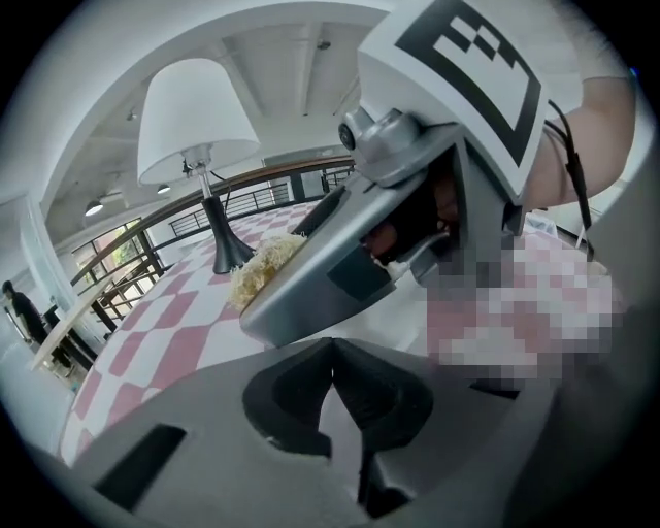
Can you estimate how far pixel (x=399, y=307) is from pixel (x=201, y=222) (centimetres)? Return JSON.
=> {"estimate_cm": 770.1}
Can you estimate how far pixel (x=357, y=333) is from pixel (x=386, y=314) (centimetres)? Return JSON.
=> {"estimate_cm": 3.5}
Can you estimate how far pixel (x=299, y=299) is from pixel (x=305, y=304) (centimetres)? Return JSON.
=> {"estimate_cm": 0.4}
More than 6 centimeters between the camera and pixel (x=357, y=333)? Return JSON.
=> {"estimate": true}
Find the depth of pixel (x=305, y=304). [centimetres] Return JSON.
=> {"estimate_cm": 7.3}
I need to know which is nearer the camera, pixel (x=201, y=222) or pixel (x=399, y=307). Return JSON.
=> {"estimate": "pixel (x=399, y=307)"}
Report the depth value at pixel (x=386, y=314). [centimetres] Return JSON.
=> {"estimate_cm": 14.3}
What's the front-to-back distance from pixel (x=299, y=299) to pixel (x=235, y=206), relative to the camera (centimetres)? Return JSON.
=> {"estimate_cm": 550.4}
